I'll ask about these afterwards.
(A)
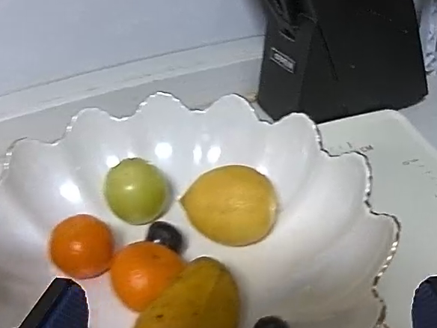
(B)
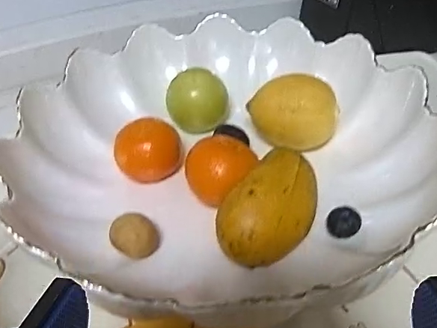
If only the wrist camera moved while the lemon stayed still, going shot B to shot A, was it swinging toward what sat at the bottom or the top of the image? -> the top
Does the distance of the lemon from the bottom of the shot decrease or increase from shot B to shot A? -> decrease
